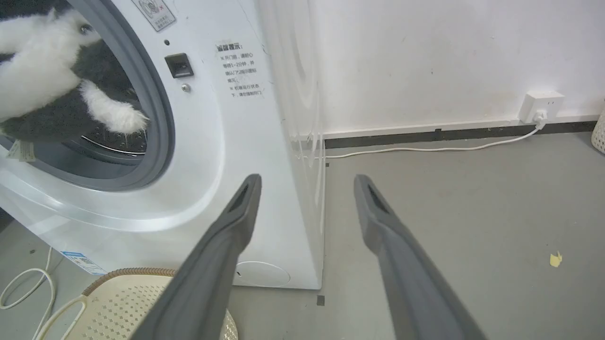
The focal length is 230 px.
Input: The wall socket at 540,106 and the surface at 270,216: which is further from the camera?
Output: The wall socket at 540,106 is more distant.
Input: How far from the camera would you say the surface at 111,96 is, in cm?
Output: I'd say 28.1 centimetres.
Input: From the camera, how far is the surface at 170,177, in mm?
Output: It's 343 millimetres away.
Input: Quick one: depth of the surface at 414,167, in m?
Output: Looks like 0.731 metres.
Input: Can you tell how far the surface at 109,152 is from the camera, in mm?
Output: It's roughly 444 millimetres from the lens.
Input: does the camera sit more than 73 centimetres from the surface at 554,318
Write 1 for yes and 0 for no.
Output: 0
